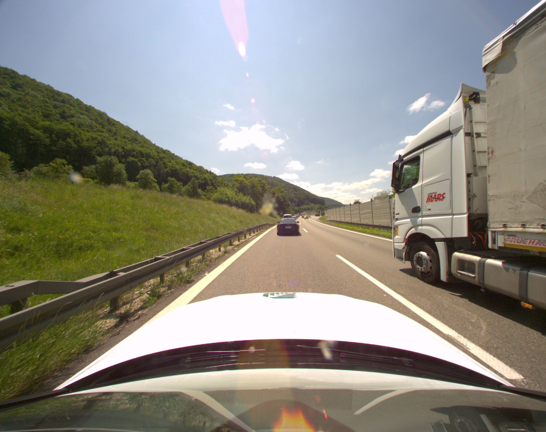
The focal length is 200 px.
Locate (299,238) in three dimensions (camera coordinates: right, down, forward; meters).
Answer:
(1.57, 1.62, 13.94)

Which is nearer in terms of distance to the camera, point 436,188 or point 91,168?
point 436,188

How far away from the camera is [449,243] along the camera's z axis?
391 centimetres

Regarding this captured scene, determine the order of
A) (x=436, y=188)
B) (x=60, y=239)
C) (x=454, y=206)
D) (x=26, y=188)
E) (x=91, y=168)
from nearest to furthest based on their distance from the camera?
(x=454, y=206)
(x=436, y=188)
(x=60, y=239)
(x=26, y=188)
(x=91, y=168)

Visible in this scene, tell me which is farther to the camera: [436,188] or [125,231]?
[125,231]

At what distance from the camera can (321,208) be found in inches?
2584

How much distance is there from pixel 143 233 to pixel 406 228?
11161 millimetres

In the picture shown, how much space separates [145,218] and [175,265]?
927cm

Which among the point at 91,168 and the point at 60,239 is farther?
the point at 91,168

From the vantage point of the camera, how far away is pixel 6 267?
4688 mm

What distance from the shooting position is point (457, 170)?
373cm

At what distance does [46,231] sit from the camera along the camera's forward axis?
648cm

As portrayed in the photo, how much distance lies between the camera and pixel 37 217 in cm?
699

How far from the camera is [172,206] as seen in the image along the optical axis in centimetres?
1704

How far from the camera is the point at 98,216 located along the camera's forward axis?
965 centimetres

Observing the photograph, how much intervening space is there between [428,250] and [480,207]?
5.04 feet

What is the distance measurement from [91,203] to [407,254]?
13.7 meters

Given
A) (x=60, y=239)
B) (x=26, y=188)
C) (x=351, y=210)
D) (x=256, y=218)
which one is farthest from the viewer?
(x=256, y=218)

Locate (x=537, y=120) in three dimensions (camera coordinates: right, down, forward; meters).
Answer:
(3.22, -1.14, 2.52)

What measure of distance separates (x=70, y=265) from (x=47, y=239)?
1.59 m

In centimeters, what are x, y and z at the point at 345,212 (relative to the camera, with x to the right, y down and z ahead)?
(1126, -43, 3330)

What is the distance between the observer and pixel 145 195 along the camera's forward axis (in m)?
17.6

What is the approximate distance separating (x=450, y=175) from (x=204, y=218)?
1855 cm
